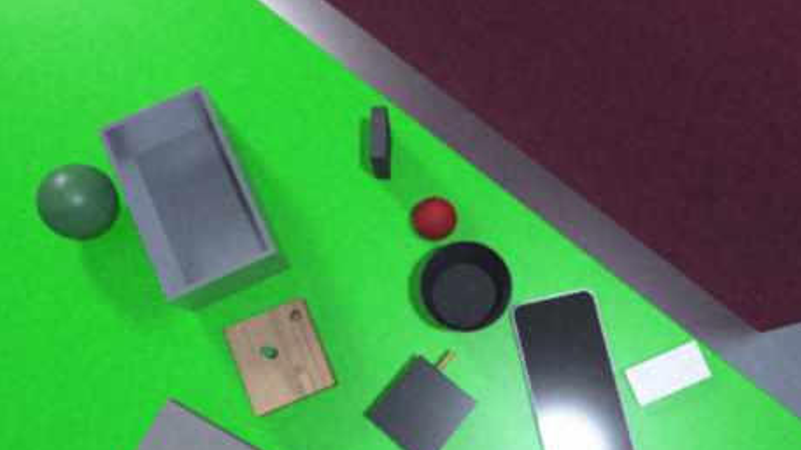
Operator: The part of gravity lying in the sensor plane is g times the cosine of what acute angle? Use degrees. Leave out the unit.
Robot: 76
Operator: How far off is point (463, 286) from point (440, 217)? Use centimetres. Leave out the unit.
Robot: 6.7
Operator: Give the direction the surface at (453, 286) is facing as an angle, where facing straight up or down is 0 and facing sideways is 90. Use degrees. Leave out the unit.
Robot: 0
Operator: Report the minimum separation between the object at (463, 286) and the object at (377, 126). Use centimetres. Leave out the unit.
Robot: 8.9
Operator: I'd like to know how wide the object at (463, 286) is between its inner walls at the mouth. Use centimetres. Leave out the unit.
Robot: 7.5
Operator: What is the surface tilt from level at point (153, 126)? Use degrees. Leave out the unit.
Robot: 90
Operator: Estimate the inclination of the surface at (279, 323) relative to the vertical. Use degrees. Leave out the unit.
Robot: 90
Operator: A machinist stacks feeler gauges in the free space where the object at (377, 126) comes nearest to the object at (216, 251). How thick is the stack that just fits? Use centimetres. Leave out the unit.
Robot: 10.3
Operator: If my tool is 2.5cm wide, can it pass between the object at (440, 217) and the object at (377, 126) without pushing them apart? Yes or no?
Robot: Yes
